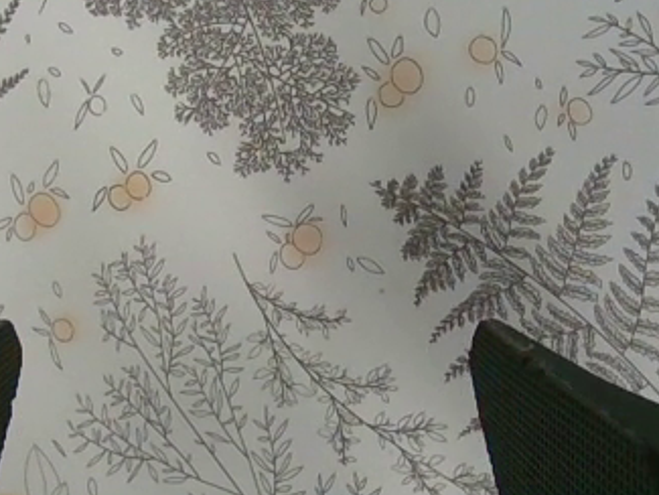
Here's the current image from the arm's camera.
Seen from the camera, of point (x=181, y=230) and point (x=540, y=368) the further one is point (x=181, y=230).
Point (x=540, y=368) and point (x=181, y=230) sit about 167 millimeters from each other.
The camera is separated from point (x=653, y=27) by 239 millimeters.
